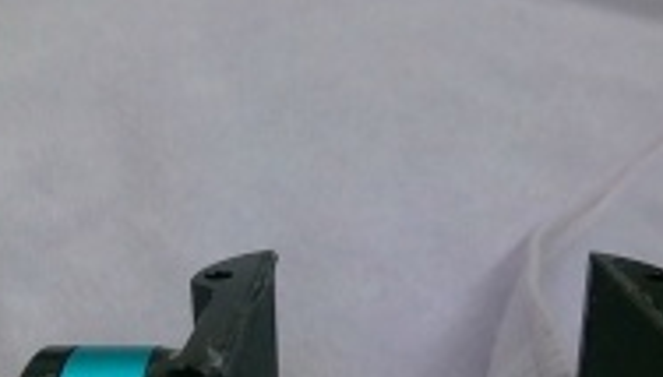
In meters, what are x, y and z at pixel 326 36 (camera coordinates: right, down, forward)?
(-0.001, -0.043, 0.228)

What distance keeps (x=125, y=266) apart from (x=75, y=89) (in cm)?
5.5

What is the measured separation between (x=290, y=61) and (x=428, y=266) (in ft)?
0.24

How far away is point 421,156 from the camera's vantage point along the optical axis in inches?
7.92

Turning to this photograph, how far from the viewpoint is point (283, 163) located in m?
0.19

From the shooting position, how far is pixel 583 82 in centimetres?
24.5

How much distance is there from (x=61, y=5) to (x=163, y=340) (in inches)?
4.23

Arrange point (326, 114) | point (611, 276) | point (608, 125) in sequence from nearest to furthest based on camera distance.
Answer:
point (611, 276) < point (326, 114) < point (608, 125)

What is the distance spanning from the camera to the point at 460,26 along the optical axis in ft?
0.82

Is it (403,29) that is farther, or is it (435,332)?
(403,29)

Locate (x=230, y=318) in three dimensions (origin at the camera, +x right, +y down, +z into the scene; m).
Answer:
(-0.011, 0.015, 0.085)

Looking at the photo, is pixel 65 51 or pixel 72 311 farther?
pixel 65 51

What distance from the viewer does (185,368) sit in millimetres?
75

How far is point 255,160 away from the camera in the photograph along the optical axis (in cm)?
18.6

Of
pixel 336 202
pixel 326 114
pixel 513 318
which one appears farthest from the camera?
pixel 326 114

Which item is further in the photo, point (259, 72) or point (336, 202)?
point (259, 72)

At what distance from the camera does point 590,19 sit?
0.28m

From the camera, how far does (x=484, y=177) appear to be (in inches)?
7.90

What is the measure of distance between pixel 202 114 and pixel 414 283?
0.07 m

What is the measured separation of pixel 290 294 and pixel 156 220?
3.3cm

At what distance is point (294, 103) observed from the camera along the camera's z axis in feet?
0.67

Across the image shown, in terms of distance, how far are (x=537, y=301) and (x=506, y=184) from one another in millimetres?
46

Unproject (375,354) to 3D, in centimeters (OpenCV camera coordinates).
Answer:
(0.9, 3.5, 15.7)
